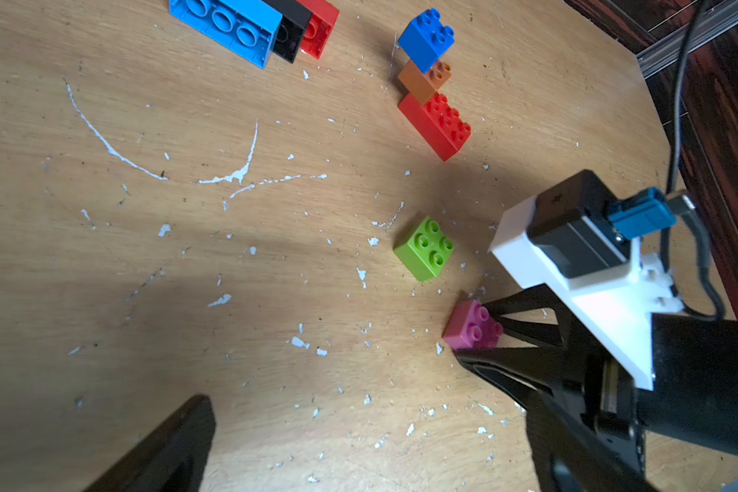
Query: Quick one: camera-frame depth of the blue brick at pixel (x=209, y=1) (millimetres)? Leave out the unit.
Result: 202
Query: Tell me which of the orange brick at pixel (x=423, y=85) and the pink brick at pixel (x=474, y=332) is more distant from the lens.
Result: orange brick
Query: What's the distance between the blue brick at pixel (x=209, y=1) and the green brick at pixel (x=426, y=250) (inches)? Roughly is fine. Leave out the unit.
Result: 8
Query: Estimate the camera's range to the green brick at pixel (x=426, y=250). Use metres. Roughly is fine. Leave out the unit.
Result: 0.23
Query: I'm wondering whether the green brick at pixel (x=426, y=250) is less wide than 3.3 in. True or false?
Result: True.
